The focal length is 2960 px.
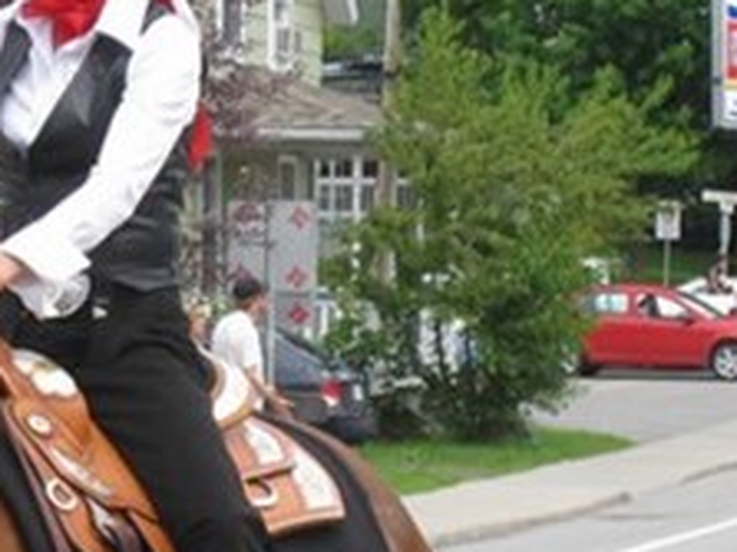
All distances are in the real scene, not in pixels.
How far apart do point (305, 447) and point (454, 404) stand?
96.0ft

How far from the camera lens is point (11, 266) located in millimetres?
5085

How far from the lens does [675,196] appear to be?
6806 centimetres

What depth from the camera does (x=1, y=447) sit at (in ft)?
16.7

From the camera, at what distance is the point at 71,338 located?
5450 millimetres

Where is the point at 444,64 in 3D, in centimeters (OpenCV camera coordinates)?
(89, -250, 3530)

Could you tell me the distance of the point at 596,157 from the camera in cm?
3616

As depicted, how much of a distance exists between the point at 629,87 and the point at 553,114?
592cm

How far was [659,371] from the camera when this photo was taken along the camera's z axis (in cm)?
5443

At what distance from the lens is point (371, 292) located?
35.2 meters

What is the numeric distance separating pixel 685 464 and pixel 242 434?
28.5 metres

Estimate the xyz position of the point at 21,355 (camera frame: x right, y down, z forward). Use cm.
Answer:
(-63, 14, 535)

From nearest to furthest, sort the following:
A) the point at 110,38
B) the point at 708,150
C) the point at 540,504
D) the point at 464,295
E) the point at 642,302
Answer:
1. the point at 110,38
2. the point at 540,504
3. the point at 464,295
4. the point at 642,302
5. the point at 708,150

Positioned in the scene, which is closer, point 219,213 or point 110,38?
point 110,38

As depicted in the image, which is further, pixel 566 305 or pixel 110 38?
pixel 566 305

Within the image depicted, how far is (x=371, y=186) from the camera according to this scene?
52797mm

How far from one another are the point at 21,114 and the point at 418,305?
97.3 feet

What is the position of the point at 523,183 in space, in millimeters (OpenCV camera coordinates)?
(1805, -1077, 34793)

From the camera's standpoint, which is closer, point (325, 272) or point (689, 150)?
point (325, 272)

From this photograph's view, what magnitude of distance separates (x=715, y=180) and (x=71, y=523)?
62051mm

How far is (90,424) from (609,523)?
71.5ft

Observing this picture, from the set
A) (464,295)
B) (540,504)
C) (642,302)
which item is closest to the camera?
(540,504)

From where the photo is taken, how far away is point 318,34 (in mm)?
50231
